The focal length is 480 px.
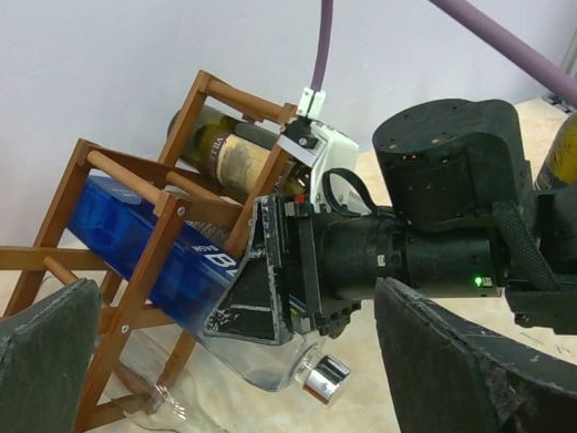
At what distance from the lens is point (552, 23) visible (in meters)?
0.830

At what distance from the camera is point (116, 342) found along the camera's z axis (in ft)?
1.194

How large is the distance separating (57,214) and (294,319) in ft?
0.785

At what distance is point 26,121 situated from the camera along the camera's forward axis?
53.9cm

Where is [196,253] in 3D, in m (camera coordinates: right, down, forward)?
(-0.077, 0.030, 0.391)

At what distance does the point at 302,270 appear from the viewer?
1.057 ft

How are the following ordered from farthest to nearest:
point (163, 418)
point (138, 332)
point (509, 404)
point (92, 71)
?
point (92, 71)
point (138, 332)
point (163, 418)
point (509, 404)

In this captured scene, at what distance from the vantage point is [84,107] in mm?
563

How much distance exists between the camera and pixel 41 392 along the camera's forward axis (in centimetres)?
9.9

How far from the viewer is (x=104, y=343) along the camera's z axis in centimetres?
36.0

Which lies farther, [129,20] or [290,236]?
[129,20]

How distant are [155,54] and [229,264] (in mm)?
309

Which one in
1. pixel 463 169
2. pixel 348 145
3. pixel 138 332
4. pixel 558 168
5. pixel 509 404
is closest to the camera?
pixel 509 404

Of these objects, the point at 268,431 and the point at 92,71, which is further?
the point at 92,71

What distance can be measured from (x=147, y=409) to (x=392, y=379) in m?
0.338

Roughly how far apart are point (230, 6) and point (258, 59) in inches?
3.19

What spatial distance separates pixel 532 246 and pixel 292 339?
0.172m

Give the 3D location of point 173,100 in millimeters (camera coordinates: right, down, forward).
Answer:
(-151, -151, 613)

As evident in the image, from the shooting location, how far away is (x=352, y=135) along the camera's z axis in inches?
31.09

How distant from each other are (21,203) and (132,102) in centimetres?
20.1

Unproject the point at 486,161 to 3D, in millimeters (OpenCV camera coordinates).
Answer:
(94, -26, 243)

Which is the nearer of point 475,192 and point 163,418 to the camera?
point 475,192

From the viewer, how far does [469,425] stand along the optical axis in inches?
3.64
